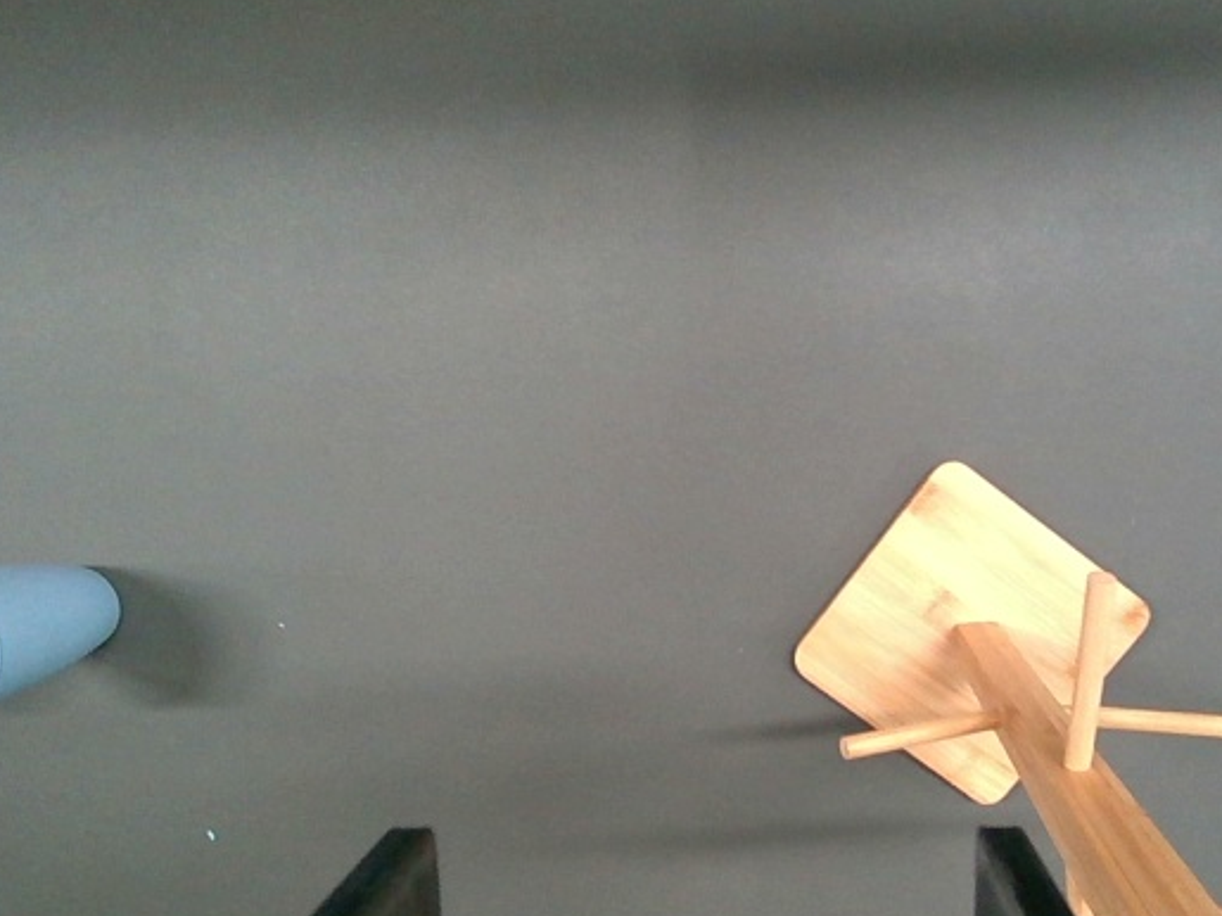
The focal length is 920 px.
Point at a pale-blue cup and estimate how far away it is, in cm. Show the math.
Pixel: (48, 615)
Edge pixels: (52, 565), (52, 675)
Size in pixels = 675 - 565 = 110 px
Physical size ≈ 6.8 cm
Distance = focal length * physical size / size in pixels = 920 * 6.8 / 110 = 56.9 cm
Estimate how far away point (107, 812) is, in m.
0.609
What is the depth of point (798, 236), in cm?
53.4
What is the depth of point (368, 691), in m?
0.588
